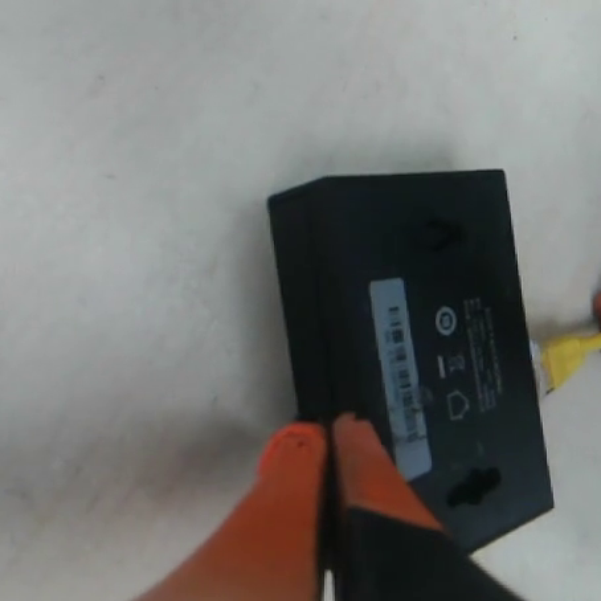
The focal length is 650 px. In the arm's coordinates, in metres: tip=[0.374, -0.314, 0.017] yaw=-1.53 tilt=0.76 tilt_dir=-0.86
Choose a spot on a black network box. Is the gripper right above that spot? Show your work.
Black network box: at (400, 277)
Going straight down, the gripper lands at: (280, 449)
Gap right in the image ≈ 0.010 m
Gap up in the image ≈ 0.035 m
Image right, in the arm's axes = (cos(yaw), sin(yaw)) = (cos(-1.53), sin(-1.53)) = (0.041, -0.999)
Image up, in the arm's axes = (-sin(yaw), cos(yaw)) = (0.999, 0.041)
Move = gap right × image right + gap up × image up = 0.010 × (0.041, -0.999) + 0.035 × (0.999, 0.041) = (0.035, -0.009) m
Target = tip + move = (0.374, -0.314) + (0.035, -0.009) = (0.409, -0.323) m
Length of the move = √(0.035² + (-0.009)²) = 0.036 m
Lined up (within 0.02 m)? 0.036 ≥ 0.02, so no
